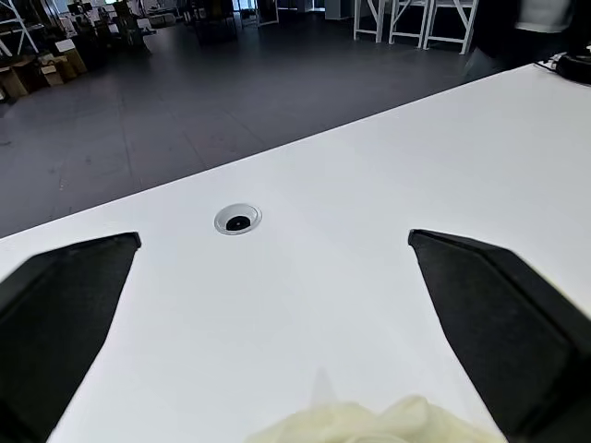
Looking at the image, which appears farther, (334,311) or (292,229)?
(292,229)

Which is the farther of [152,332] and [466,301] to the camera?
[152,332]

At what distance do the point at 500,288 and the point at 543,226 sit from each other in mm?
346

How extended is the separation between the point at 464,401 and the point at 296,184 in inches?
13.02

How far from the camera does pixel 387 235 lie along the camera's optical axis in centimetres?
32.9

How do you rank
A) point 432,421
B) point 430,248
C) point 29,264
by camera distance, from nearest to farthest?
point 29,264 < point 430,248 < point 432,421

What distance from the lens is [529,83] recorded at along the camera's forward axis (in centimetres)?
68.6

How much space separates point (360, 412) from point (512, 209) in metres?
0.309

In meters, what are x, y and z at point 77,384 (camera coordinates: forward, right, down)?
(0.069, -0.054, 0.037)

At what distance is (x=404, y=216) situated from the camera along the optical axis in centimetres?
35.3

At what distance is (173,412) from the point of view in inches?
8.13

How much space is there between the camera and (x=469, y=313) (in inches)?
2.73

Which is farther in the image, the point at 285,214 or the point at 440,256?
the point at 285,214

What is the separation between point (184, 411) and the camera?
206 millimetres

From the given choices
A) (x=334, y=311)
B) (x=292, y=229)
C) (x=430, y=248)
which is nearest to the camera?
(x=430, y=248)

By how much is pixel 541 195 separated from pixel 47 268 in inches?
18.72

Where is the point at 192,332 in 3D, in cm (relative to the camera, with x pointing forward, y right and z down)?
(25.6, -9.4, 8.8)

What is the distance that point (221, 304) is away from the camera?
0.908 feet

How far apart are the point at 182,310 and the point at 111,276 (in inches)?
8.11

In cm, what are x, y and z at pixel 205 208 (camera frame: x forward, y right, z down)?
(40.6, -13.0, -4.1)

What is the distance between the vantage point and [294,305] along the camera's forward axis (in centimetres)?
26.6

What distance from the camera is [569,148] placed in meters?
0.438

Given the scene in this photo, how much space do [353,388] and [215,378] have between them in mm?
107
